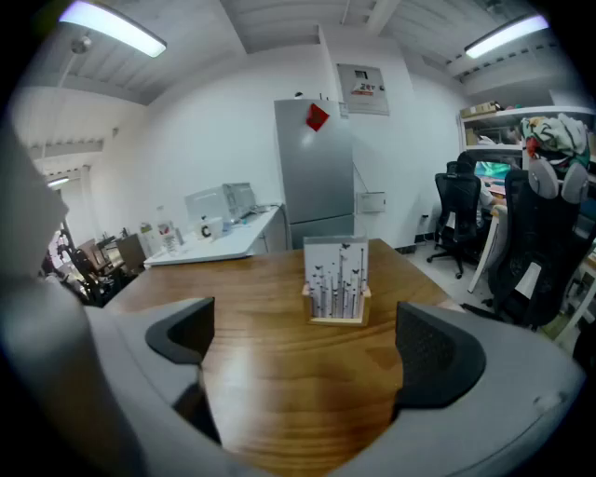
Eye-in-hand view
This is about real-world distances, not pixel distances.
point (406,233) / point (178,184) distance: 301.6 cm
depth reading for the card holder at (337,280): 20.2 cm
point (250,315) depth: 24.6 cm
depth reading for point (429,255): 137.6 cm
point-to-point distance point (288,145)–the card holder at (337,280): 91.3 cm
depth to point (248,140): 130.5 cm
